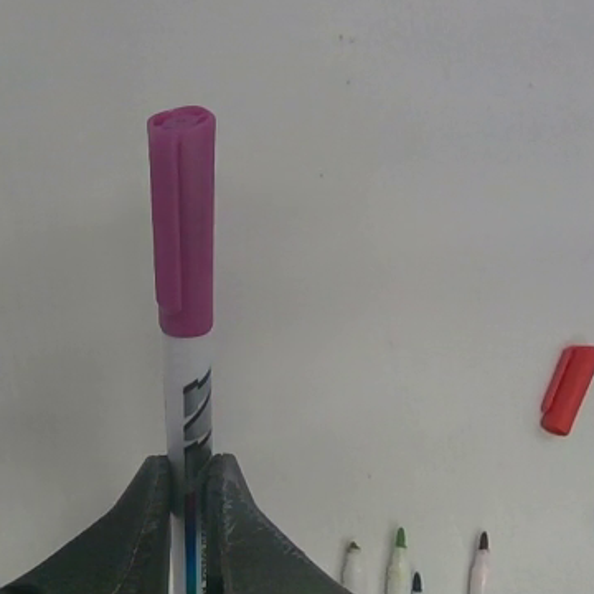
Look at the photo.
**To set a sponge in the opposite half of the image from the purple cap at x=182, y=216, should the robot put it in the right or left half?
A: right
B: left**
A

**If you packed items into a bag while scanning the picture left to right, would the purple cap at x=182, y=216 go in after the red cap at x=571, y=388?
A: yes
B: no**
B

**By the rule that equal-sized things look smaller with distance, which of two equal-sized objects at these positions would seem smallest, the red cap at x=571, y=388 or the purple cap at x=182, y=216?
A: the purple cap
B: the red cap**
B

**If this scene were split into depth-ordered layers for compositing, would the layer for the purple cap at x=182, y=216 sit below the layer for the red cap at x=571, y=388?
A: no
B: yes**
A

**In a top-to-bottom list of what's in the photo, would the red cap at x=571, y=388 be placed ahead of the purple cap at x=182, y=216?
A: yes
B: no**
B

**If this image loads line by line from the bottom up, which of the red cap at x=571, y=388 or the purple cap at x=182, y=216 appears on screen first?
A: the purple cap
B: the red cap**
B

